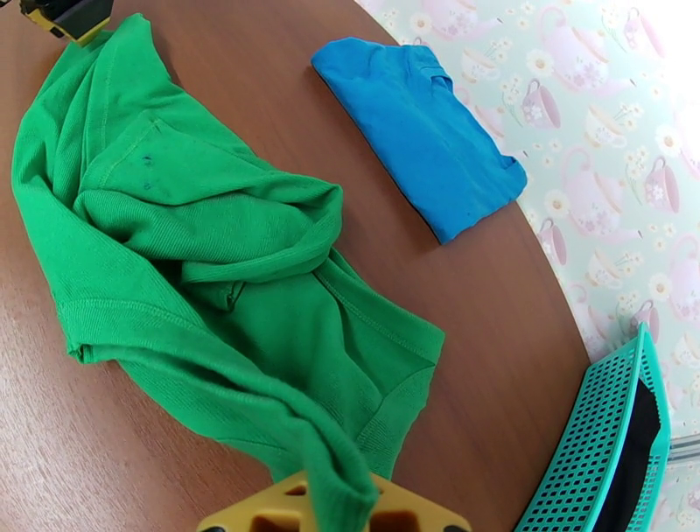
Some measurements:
Operator: What distance separates the spot at pixel (x=538, y=168) from the camera? Give it in metres.
Robot: 0.415 metres
Operator: What is the depth value of the spot at pixel (x=640, y=203)? Give it in metres.
Robot: 0.322 metres
Operator: What's the camera depth reading for the spot at pixel (x=472, y=399)? Give it in metres.
Robot: 0.298 metres
Operator: the depth at the spot at pixel (x=488, y=405)? Give it in metres.
Robot: 0.306 metres
Operator: Farther one, the spot at pixel (x=337, y=161) or the spot at pixel (x=552, y=436)?
Robot: the spot at pixel (x=552, y=436)
